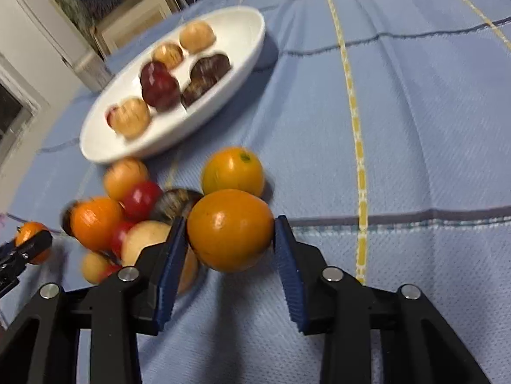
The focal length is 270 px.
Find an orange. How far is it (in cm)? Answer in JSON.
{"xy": [230, 230], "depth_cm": 11.0}
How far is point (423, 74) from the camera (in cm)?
15.1
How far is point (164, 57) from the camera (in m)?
0.336
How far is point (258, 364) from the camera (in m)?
0.103
